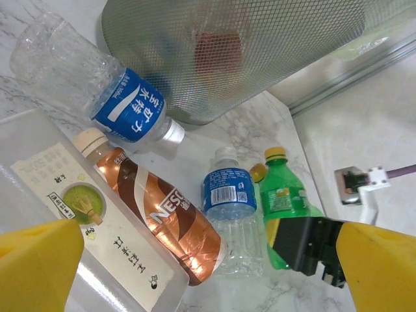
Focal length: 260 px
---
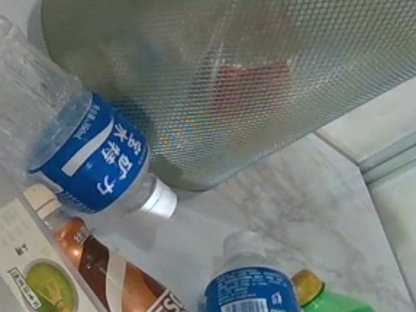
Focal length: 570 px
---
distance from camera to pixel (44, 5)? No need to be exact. Close to 41cm.
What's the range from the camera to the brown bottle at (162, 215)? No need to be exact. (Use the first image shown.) 21cm or so.
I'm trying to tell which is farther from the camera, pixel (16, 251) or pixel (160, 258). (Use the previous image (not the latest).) Pixel (160, 258) is further.
